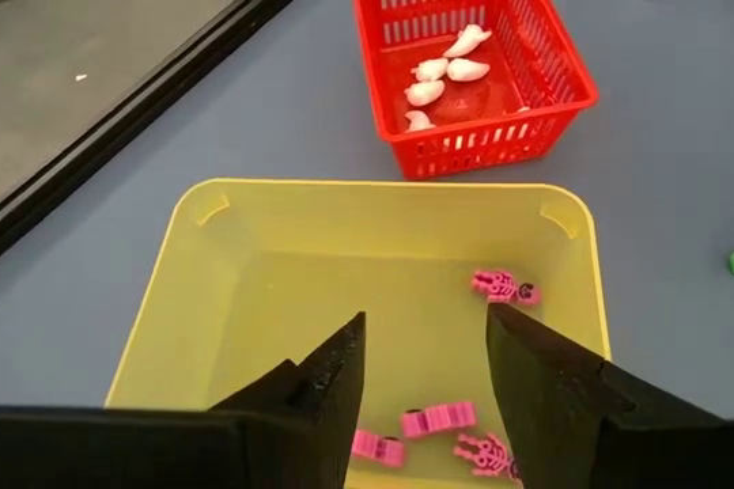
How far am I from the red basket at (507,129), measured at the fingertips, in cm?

15.9 centimeters.

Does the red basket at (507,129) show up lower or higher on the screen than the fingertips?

Higher.

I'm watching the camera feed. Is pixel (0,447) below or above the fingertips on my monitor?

Below.

